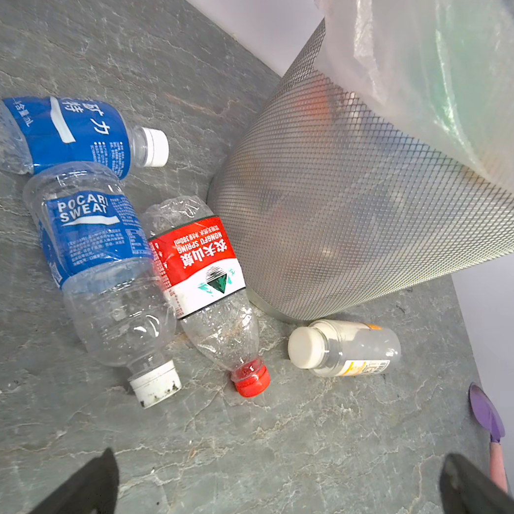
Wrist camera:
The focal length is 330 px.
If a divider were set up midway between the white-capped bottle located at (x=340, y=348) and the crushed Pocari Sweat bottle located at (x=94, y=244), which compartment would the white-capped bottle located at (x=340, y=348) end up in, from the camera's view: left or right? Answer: right
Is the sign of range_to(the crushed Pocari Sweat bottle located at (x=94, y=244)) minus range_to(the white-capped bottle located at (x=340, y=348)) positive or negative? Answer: negative
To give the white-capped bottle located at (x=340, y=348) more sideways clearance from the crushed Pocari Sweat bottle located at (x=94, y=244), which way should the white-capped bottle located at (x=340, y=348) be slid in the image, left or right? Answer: right
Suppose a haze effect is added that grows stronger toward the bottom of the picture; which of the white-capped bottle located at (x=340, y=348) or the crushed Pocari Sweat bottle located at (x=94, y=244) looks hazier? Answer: the white-capped bottle
